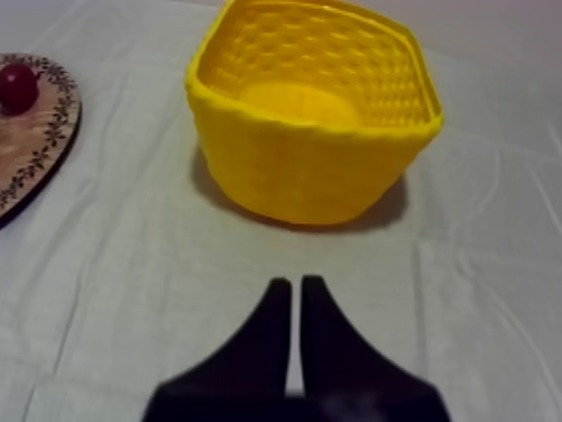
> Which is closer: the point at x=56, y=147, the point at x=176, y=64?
The point at x=56, y=147.
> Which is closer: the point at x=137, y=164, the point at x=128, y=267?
The point at x=128, y=267.
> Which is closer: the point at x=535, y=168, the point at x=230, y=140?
The point at x=230, y=140.
